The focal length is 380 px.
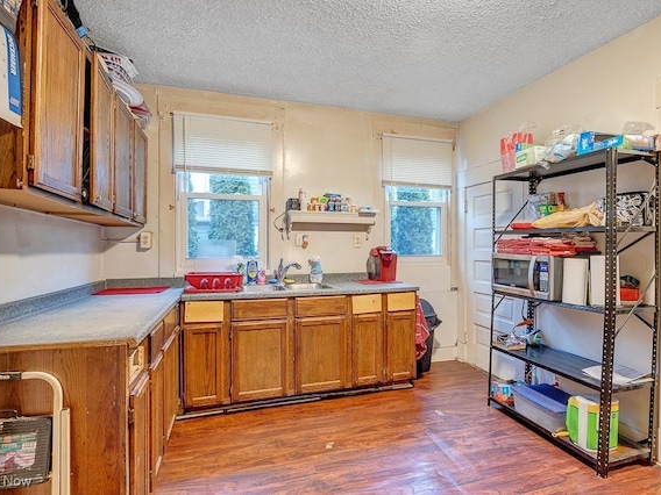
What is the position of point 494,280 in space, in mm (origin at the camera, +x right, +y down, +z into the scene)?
(1190, 242, 2748)

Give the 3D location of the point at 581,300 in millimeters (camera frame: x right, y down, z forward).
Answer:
(1410, 298, 2112)

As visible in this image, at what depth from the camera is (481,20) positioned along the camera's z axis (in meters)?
2.14

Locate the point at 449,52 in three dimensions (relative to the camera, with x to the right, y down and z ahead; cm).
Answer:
(79, -129, 251)

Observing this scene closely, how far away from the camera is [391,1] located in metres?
1.99

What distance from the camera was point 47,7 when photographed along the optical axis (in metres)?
1.40

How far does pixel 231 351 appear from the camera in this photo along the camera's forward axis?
2.74 meters

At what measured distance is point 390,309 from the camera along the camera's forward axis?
3.13 m

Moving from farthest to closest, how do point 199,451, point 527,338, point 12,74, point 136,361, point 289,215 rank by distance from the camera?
point 289,215, point 527,338, point 199,451, point 136,361, point 12,74

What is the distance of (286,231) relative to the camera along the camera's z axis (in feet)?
11.2

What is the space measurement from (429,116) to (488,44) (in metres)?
1.37

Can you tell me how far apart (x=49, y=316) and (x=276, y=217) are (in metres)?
1.87

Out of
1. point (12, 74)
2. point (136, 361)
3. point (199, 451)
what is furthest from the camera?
point (199, 451)

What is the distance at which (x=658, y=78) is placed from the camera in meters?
2.06

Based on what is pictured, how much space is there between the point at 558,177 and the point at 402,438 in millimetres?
2110

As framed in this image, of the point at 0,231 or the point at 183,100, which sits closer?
the point at 0,231

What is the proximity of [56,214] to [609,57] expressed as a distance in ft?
11.3

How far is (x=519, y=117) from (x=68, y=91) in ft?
9.99

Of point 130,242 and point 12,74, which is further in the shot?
point 130,242

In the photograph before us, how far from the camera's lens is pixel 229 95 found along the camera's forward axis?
3267 mm

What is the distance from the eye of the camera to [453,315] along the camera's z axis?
391cm

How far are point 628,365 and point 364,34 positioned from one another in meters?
2.53
